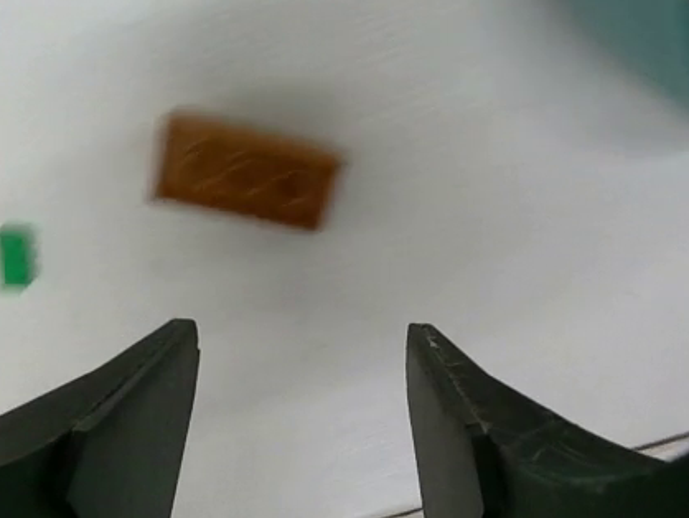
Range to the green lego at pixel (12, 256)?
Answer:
Roughly 245 mm.
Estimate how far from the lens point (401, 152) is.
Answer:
About 244 mm from the camera.
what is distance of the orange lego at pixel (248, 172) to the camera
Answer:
It's roughly 230 mm from the lens.
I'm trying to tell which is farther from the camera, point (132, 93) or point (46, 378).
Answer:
Farther: point (46, 378)
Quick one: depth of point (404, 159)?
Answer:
Close to 245 mm.
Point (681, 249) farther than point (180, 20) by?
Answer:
About 82 mm further away.
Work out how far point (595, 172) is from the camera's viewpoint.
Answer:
Its depth is about 261 mm.
